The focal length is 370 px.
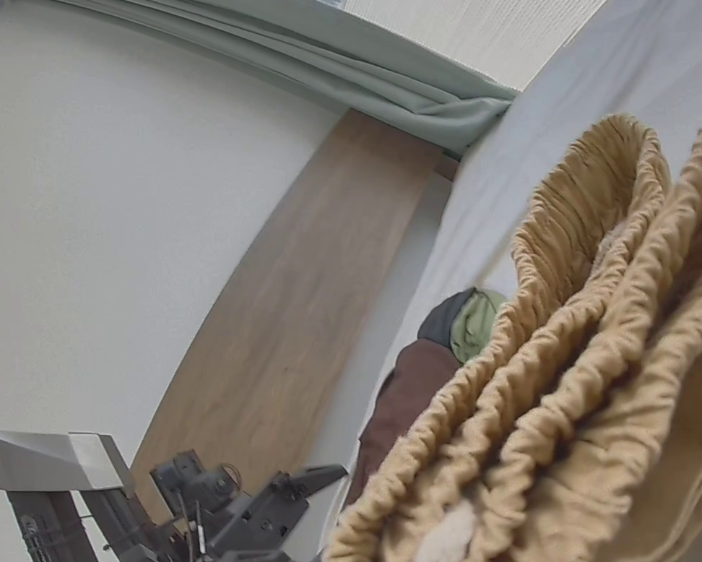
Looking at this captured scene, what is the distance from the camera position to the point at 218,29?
49.29 inches

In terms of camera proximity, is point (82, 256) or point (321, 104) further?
point (321, 104)

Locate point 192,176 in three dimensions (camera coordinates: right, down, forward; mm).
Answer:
(-515, -338, 1185)

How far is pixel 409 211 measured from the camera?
1.245 m

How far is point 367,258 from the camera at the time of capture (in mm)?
1140

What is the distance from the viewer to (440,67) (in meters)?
1.115

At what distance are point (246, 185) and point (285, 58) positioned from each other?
485 mm

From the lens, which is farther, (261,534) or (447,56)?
(447,56)

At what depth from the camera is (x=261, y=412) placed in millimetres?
905

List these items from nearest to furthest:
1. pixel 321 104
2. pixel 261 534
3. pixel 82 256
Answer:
1. pixel 261 534
2. pixel 82 256
3. pixel 321 104

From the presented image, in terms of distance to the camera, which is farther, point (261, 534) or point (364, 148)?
point (364, 148)

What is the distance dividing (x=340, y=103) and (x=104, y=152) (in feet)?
2.759

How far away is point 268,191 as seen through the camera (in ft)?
3.972

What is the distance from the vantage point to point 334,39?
1151mm

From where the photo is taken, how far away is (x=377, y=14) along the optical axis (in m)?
1.101

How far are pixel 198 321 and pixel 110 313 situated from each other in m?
0.254

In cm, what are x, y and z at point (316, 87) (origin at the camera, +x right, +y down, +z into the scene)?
(-13.7, -67.6, 126.9)

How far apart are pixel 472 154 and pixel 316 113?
1.981ft

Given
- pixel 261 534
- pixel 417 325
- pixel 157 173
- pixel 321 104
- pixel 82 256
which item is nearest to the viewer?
pixel 261 534

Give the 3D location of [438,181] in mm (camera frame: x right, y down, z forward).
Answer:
(313, -369, 1339)

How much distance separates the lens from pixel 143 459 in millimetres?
814

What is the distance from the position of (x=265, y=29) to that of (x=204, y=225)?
28.03 inches

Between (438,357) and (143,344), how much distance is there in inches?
31.49
